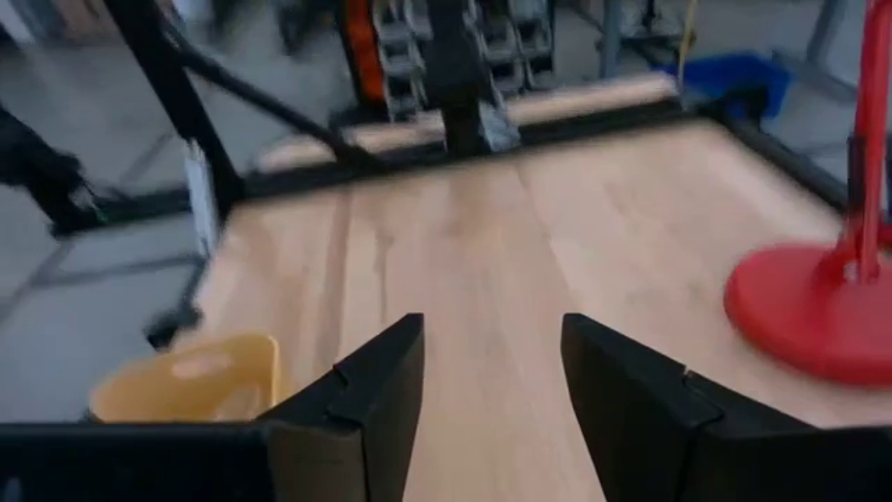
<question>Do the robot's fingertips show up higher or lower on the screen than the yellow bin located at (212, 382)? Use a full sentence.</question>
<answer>The robot's fingertips are higher in the photo.</answer>
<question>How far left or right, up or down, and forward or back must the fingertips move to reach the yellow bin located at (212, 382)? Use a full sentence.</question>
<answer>Relative to the jaws and in their own frame, the yellow bin is 20.8 centimetres to the left, 17.7 centimetres down and 21.6 centimetres forward.</answer>
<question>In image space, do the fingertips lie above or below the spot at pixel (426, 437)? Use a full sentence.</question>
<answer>The fingertips appear above the spot at pixel (426, 437) in the image.</answer>
